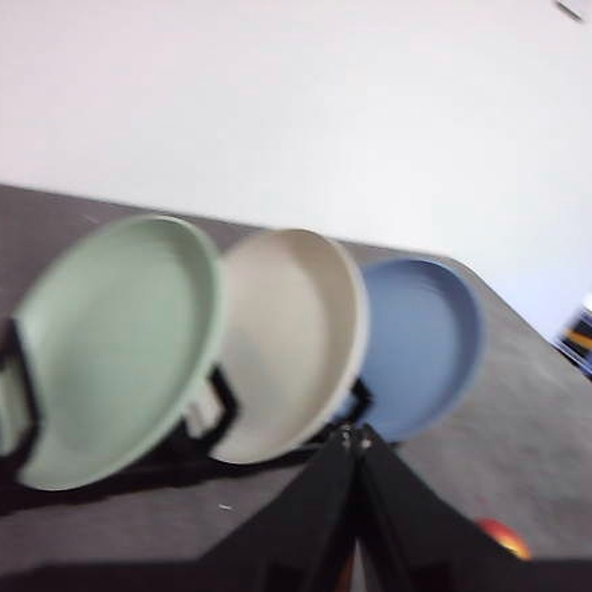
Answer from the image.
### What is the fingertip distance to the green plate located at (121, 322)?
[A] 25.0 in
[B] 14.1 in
[B] 14.1 in

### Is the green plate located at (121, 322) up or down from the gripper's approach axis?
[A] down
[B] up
[A] down

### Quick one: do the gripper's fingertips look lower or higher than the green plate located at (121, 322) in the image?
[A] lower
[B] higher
[A] lower

